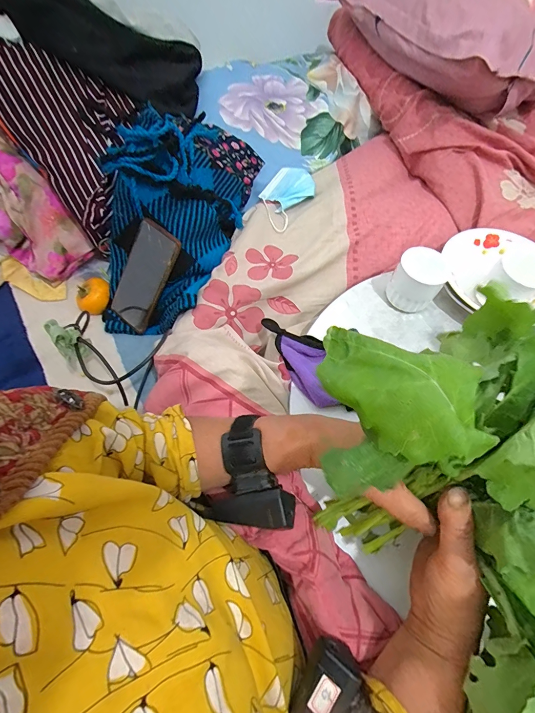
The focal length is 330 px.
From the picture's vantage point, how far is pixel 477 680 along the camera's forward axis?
20.7cm

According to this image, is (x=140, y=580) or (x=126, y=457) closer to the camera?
(x=140, y=580)

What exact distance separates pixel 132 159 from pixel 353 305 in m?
0.365

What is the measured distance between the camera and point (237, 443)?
28.8 centimetres

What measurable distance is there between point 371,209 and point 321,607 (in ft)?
1.727

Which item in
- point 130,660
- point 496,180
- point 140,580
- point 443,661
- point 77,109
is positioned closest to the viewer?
point 130,660

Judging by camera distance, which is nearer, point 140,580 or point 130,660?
point 130,660

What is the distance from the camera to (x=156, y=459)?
286 millimetres

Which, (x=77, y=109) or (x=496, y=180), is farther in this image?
(x=496, y=180)

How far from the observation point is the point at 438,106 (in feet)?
1.822

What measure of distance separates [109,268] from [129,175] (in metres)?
0.170

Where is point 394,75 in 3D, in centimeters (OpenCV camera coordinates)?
(23.2, -51.1, 60.7)

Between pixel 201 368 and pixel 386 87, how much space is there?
2.071 ft

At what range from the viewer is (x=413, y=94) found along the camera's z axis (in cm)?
58.1

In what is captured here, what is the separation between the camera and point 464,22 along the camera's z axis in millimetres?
487

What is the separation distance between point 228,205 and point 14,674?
0.548 m

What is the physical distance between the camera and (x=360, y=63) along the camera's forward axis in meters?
0.662

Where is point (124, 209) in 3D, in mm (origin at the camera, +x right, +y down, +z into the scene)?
(-209, -215, 488)

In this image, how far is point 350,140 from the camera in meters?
0.655

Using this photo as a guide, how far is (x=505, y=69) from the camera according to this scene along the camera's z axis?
0.509m

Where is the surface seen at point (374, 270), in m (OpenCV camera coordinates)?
(0.169, -0.135, 0.525)

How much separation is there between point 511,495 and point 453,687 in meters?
0.137

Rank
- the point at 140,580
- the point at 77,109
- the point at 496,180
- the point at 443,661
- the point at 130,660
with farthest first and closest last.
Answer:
the point at 496,180 → the point at 77,109 → the point at 443,661 → the point at 140,580 → the point at 130,660
